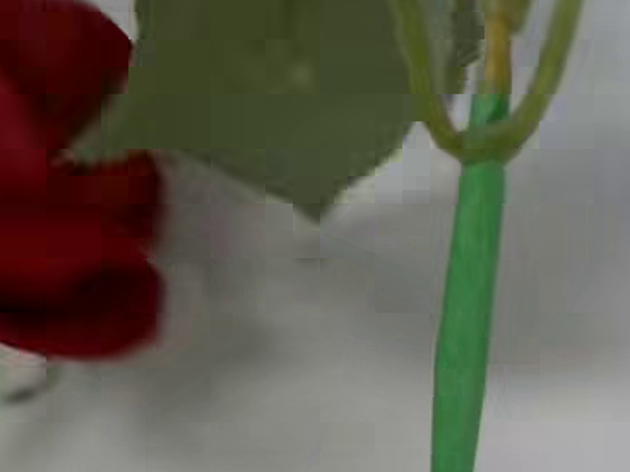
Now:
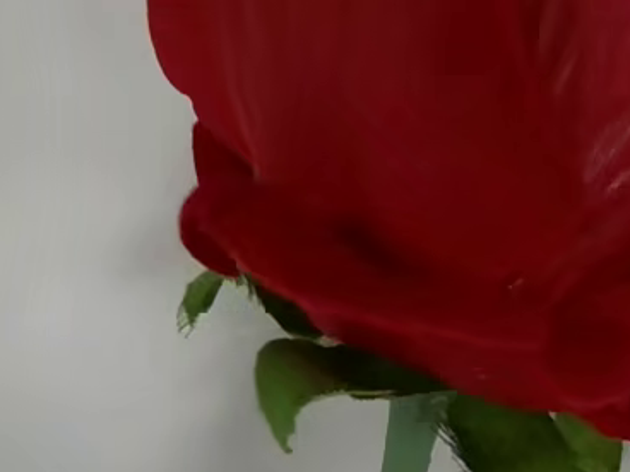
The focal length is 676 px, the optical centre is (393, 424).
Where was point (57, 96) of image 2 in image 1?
out of view
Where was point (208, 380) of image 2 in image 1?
out of view
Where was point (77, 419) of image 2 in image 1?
out of view
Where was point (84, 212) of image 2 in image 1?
out of view
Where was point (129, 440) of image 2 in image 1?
out of view
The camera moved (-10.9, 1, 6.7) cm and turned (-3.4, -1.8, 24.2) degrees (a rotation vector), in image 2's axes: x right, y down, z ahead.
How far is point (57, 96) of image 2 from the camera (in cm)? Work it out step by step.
Same point in image 1: out of view, so can't triangulate
Depth by eye ≈ 12.0 cm
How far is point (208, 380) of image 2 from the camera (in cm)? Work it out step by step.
Same point in image 1: out of view, so can't triangulate
Depth by eye ≈ 12.7 cm
